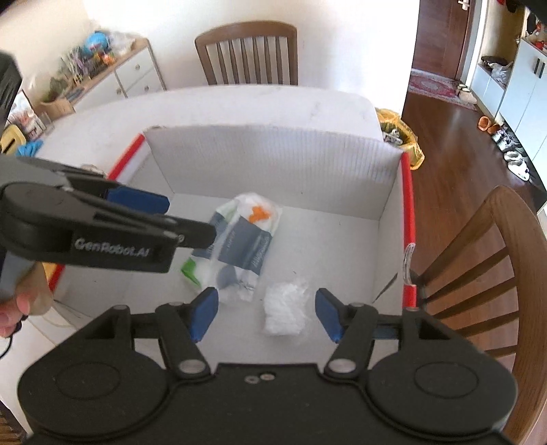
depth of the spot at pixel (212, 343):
229 mm
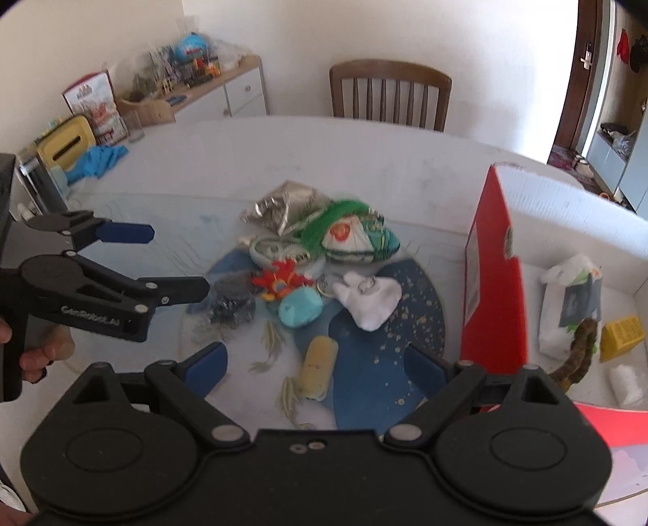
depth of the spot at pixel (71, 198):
490 mm
